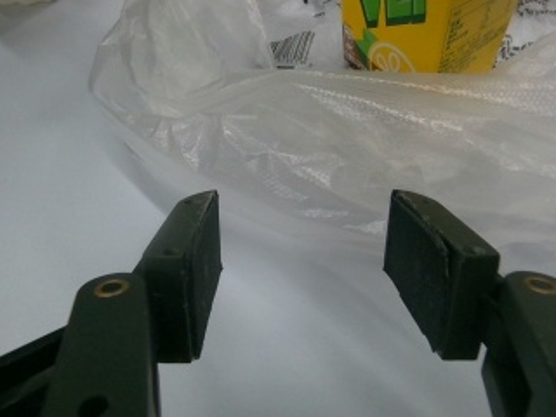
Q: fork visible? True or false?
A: false
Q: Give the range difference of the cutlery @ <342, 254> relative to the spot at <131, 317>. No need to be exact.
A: I'd need a view that shows the cutlery, and this one doesn't.
Q: Does the spot at <358, 225> sit beyond the 10 cm mark from the camera? True or false?
A: true
Q: The carton is how far from the camera? No need to be exact.
A: About 14 cm.
